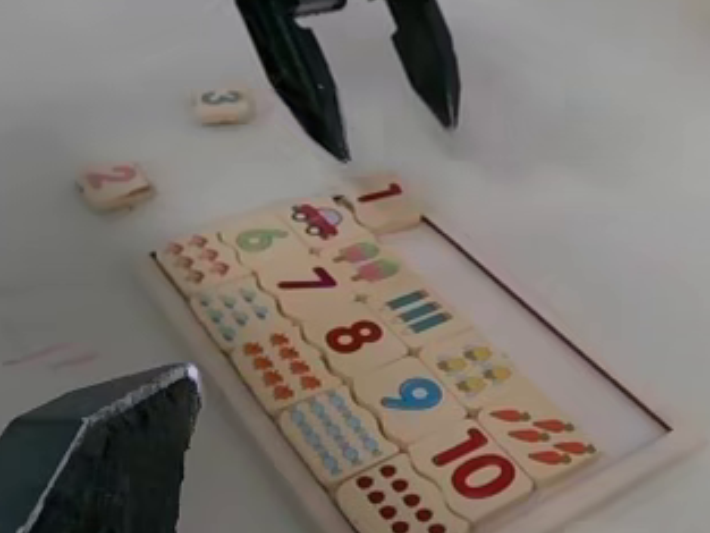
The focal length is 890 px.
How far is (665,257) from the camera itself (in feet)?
1.207

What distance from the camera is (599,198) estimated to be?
40.3cm

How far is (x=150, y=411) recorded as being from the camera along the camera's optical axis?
0.090 m

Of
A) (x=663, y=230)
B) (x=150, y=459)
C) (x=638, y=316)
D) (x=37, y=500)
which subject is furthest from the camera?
(x=663, y=230)

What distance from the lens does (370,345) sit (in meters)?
0.320

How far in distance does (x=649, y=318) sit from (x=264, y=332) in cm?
14.8

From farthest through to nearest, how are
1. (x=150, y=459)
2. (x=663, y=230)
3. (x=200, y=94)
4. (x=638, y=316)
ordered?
(x=200, y=94), (x=663, y=230), (x=638, y=316), (x=150, y=459)

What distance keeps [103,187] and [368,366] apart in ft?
0.549

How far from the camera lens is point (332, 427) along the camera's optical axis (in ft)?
0.948

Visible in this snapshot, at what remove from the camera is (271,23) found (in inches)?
14.54

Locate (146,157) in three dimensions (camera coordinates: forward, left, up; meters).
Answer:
(0.433, 0.098, 0.050)

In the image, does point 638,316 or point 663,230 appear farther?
point 663,230

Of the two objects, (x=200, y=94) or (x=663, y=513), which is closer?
(x=663, y=513)

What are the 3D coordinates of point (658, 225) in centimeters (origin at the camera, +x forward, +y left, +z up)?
(38.6, -13.5, 1.8)

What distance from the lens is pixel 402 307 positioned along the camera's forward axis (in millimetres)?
338

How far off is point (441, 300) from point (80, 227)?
0.159 meters

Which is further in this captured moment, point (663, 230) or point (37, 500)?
point (663, 230)

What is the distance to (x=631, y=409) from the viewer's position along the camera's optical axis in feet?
0.976

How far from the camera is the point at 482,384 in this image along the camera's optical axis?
305mm

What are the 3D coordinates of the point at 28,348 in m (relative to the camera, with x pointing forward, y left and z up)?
(0.327, 0.117, -0.030)

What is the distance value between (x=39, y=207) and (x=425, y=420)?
208 mm

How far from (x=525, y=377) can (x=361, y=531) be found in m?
0.086

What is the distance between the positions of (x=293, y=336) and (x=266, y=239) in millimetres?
62
